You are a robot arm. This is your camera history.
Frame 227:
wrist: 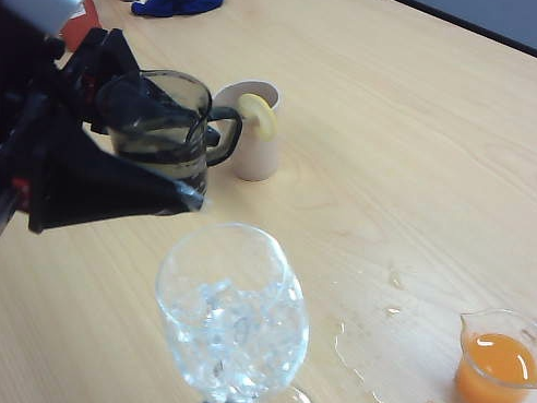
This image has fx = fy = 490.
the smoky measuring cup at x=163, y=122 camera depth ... 25.0 centimetres
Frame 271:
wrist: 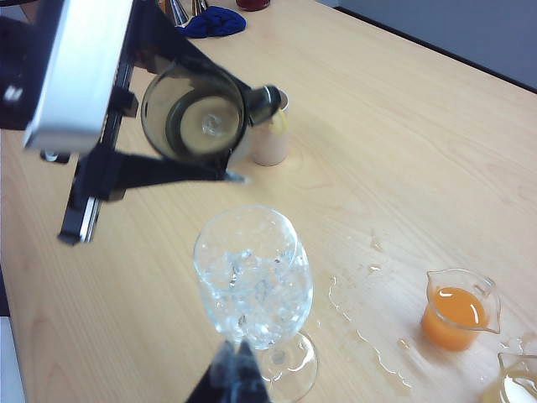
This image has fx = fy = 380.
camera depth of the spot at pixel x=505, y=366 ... 33.0 centimetres
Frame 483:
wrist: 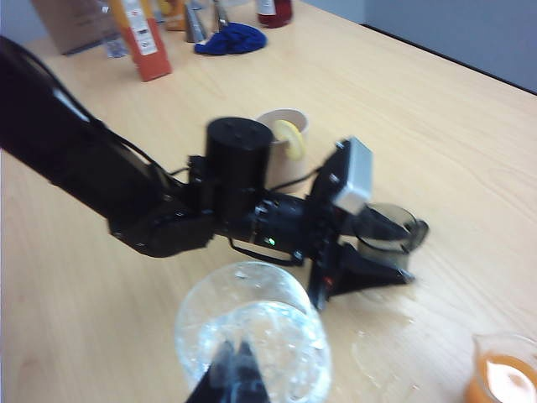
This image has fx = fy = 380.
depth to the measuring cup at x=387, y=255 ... 35.4 centimetres
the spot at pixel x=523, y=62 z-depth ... 161.6 centimetres
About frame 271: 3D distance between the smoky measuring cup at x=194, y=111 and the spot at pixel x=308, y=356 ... 26.9 centimetres
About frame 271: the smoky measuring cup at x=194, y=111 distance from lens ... 22.5 centimetres
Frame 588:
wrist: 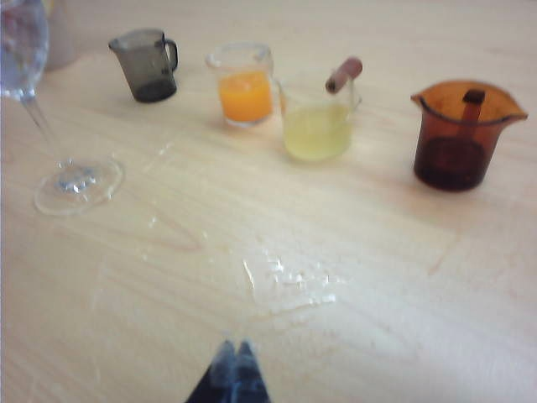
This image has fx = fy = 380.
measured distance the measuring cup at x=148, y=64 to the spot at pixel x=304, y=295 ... 30.2 centimetres
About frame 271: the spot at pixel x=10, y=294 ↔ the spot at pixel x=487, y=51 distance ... 196.3 centimetres
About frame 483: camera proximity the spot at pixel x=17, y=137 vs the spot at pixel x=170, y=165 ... The spot at pixel x=17, y=137
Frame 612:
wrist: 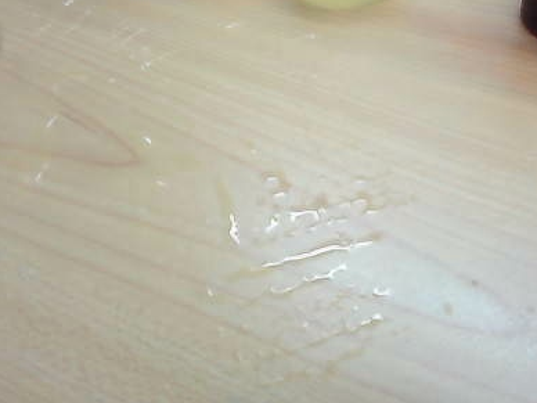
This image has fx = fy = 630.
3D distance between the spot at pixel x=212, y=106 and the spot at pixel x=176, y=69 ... 3.2 centimetres
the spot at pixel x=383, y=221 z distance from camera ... 21.1 centimetres
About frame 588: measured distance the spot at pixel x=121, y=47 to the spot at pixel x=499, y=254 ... 38.1 centimetres
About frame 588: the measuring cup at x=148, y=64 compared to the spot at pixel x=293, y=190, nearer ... The spot at pixel x=293, y=190
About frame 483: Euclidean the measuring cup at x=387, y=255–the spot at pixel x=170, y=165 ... 37.9 centimetres
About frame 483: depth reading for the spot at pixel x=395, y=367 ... 34.4 centimetres
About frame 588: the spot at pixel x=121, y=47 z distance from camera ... 38.9 centimetres
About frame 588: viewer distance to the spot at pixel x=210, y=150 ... 34.8 centimetres
